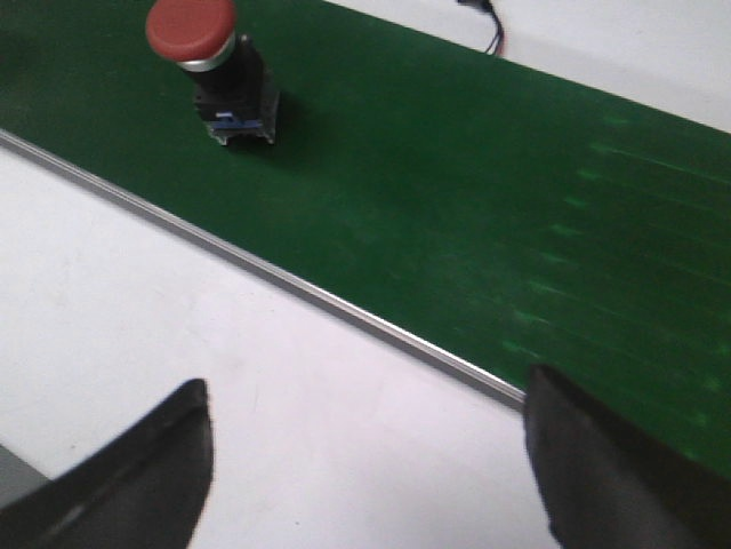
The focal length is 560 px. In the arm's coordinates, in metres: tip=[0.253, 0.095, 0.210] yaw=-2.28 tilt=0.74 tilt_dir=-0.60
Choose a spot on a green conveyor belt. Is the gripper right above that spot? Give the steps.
Green conveyor belt: at (523, 216)
Spot straight below the gripper: (413, 456)
Error right in the picture ≈ 0.059 m
Error up in the picture ≈ 0.099 m
Picture right, in the arm's axes = (cos(yaw), sin(yaw)) = (cos(-2.28), sin(-2.28)) = (-0.651, -0.759)
Picture up, in the arm's axes = (-sin(yaw), cos(yaw)) = (0.759, -0.651)
Move = error right × picture right + error up × picture up = 0.059 × (-0.651, -0.759) + 0.099 × (0.759, -0.651) = (0.037, -0.109) m
Target = tip + move = (0.253, 0.095) + (0.037, -0.109) = (0.290, -0.014) m
Distance to move = √(0.037² + (-0.109)²) = 0.115 m
Lined up (within 0.02 m)? 0.115 ≥ 0.02, so no
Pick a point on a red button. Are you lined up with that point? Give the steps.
Red button: at (186, 29)
Spot straight below the gripper: (413, 456)
Error right in the picture ≈ -0.073 m
Error up in the picture ≈ 0.150 m
Picture right, in the arm's axes = (cos(yaw), sin(yaw)) = (cos(-2.28), sin(-2.28)) = (-0.651, -0.759)
Picture up, in the arm's axes = (-sin(yaw), cos(yaw)) = (0.759, -0.651)
Move = error right × picture right + error up × picture up = -0.073 × (-0.651, -0.759) + 0.150 × (0.759, -0.651) = (0.161, -0.042) m
Target = tip + move = (0.253, 0.095) + (0.161, -0.042) = (0.414, 0.053) m
Distance to move = √(0.161² + (-0.042)²) = 0.166 m
Lined up (within 0.02 m)? 0.166 ≥ 0.02, so no
